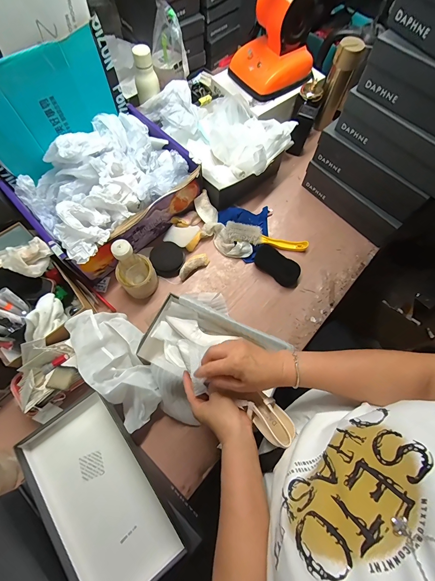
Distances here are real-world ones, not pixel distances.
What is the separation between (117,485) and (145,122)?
827mm

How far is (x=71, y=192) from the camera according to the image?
630 mm

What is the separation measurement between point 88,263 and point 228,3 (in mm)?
965

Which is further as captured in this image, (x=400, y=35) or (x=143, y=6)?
(x=143, y=6)

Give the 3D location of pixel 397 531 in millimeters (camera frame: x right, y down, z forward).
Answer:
(130, 174, 196)

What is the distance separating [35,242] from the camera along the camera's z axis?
585 millimetres

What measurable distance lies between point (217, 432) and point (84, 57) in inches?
30.83

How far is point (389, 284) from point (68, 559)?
1.37 m

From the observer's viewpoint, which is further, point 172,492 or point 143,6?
point 143,6

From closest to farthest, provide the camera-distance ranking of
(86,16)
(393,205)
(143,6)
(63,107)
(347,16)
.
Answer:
(86,16)
(63,107)
(393,205)
(143,6)
(347,16)

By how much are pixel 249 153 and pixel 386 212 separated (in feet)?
1.27

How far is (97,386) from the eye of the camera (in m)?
0.51

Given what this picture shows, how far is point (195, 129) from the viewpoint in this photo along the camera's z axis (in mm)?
820

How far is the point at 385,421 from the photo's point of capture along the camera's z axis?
262 mm

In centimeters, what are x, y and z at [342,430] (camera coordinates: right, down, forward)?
(13.7, 15.3, 29.7)

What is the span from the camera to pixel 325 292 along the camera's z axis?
27.89 inches

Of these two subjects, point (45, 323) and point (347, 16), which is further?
point (347, 16)

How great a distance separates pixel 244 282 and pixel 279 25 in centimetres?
67.5

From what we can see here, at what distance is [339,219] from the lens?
79.8cm

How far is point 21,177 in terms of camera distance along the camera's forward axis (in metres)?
0.66

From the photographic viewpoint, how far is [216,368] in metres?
0.39

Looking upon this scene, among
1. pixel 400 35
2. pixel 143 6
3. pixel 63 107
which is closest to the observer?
pixel 400 35

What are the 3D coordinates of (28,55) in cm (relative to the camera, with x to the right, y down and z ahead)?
(-36.1, -44.8, 51.8)
